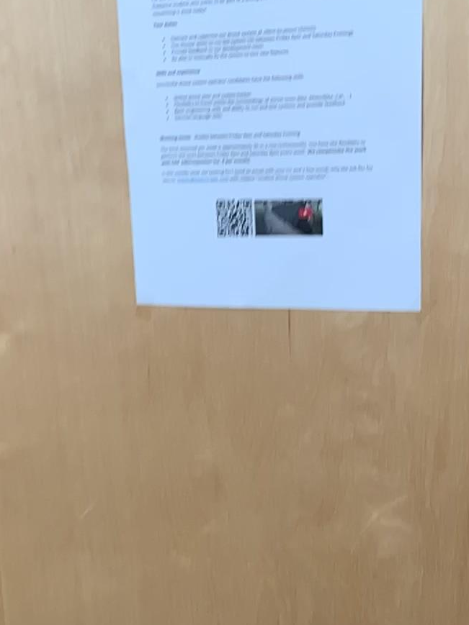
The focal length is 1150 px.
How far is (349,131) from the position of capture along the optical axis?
784 mm

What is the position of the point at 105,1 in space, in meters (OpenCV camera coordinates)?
(-0.09, -0.22, 0.82)

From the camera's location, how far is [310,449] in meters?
0.85

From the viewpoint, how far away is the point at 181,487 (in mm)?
891

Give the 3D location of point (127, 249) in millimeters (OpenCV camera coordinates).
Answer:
(-80, -46, 853)

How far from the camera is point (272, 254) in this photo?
82 cm

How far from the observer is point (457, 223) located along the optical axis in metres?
0.78

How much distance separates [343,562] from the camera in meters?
0.87

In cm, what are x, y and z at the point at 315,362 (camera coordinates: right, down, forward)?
(6, 4, 83)

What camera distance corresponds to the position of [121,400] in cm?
89

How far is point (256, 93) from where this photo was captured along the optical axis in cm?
80

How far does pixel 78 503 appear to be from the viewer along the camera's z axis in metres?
0.92
